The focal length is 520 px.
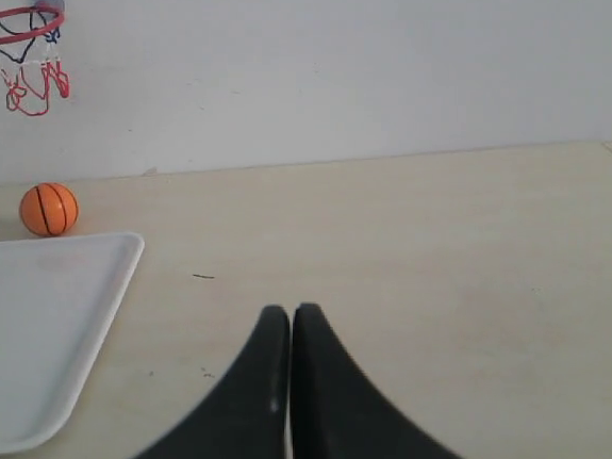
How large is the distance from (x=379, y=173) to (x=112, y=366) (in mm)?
392

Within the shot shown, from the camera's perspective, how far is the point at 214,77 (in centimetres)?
64.1

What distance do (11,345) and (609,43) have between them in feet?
2.323

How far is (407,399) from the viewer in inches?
14.57

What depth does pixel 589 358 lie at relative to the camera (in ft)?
1.278

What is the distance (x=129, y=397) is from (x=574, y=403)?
30.7 cm

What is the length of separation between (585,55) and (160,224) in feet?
1.778

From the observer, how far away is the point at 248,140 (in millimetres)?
687

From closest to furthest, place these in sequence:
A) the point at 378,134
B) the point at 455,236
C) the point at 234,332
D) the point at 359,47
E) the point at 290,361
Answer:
the point at 290,361
the point at 234,332
the point at 455,236
the point at 359,47
the point at 378,134

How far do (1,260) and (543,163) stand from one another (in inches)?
24.81

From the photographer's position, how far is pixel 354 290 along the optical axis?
473 millimetres

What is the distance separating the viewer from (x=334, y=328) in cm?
43.4

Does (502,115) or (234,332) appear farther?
(502,115)

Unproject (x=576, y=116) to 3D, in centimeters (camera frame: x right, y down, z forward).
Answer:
(34.3, -14.4, 67.5)

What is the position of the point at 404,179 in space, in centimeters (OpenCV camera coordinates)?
(12.1, -6.1, 64.3)

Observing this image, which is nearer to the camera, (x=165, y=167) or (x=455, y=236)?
(x=455, y=236)

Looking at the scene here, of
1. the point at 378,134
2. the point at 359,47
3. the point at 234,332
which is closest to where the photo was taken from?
the point at 234,332

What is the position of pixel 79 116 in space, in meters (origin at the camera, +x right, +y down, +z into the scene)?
(-0.293, -0.146, 0.669)

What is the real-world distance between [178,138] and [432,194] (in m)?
0.334

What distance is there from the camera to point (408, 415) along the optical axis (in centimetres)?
35.9

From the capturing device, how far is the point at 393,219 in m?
0.567

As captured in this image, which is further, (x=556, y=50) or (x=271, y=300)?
(x=556, y=50)

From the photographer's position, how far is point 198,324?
1.479ft
